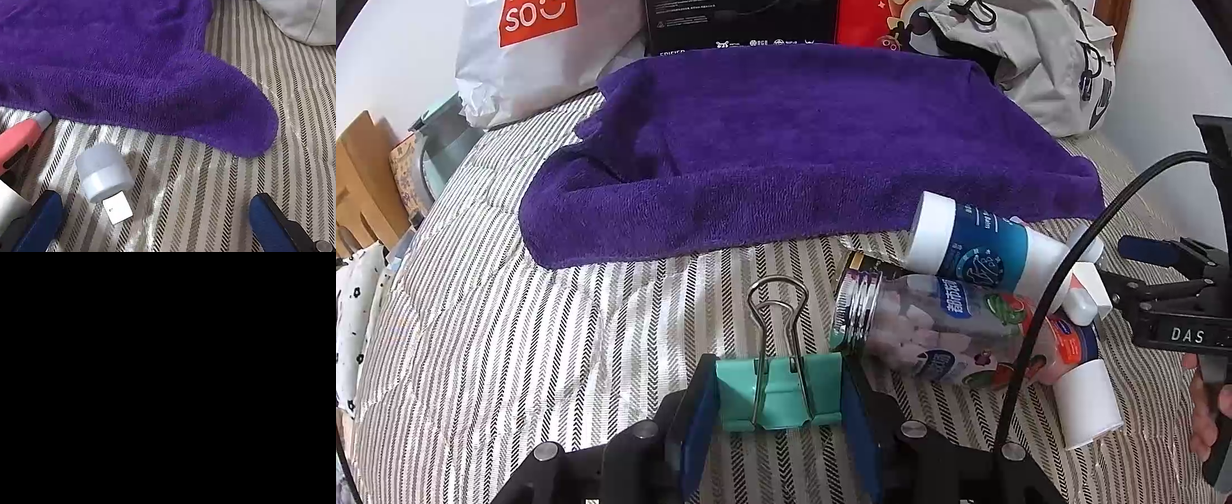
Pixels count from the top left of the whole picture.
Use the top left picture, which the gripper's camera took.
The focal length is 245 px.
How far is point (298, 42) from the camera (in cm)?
19.8
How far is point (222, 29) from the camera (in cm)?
19.8
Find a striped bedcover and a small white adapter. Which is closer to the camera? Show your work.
Striped bedcover: at (329, 134), depth: about 13.9 cm
Small white adapter: at (105, 177), depth: about 10.4 cm
Comparison: 10.4 < 13.9
Closer to the camera: small white adapter
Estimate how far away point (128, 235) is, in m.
0.106
